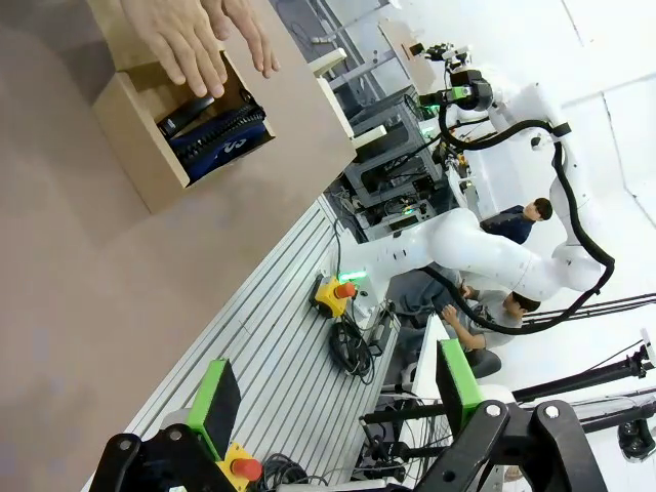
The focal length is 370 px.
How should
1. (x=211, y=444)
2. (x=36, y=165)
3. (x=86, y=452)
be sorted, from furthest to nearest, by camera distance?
(x=36, y=165)
(x=86, y=452)
(x=211, y=444)

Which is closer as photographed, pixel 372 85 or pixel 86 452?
pixel 86 452

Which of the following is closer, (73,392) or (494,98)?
(73,392)

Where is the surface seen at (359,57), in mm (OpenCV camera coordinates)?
(309, -1974, 3426)

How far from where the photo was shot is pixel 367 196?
269.5cm

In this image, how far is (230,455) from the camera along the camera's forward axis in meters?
0.536

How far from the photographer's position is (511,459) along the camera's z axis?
8.7 centimetres

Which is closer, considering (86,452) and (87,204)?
(86,452)

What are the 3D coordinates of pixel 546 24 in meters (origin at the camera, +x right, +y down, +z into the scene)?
(2.128, -2.225, 2.695)

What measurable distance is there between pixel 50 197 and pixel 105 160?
97 mm

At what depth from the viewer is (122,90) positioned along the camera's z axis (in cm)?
37.5

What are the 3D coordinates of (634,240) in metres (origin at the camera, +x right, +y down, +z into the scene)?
(2.824, -0.107, 2.600)

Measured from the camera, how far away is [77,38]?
395 millimetres

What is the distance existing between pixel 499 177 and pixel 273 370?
208.1cm

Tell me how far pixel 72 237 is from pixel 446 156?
246.2 cm

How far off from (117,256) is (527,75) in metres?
3.907

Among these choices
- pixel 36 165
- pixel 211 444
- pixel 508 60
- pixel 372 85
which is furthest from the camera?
pixel 372 85

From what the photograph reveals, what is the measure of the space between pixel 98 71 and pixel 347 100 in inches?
114.64

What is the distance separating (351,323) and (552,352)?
2.126 meters

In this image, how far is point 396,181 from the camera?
104.95 inches

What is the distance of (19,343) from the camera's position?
278mm

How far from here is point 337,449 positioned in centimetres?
84.7

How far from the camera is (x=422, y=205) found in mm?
2665
